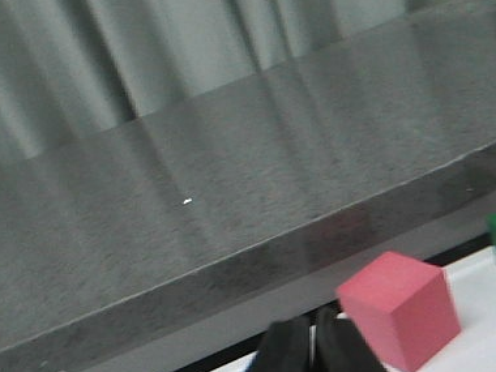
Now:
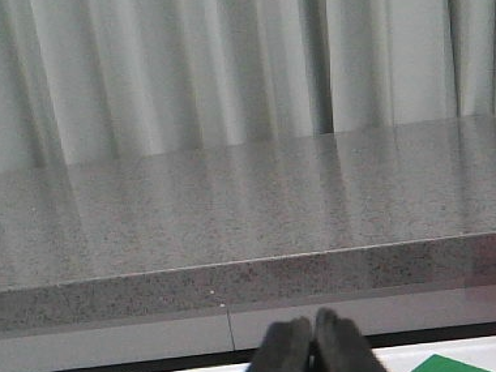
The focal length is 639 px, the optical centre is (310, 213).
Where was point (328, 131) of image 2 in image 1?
[133, 117]
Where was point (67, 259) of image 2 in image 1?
out of view
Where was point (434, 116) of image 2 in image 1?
[235, 77]
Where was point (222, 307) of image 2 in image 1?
out of view
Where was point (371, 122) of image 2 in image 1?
[173, 95]
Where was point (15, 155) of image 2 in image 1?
out of view
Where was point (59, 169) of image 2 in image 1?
out of view
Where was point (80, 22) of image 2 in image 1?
out of view
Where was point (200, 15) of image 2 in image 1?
out of view
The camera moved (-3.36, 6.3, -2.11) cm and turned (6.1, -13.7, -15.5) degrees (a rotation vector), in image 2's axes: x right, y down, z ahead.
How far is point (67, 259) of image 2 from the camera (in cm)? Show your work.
Match in image 1: out of view, so can't triangulate
Depth by eye ≈ 61.1 cm
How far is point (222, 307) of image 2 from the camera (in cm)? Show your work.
Match in image 1: out of view, so can't triangulate
Depth by eye ≈ 55.4 cm
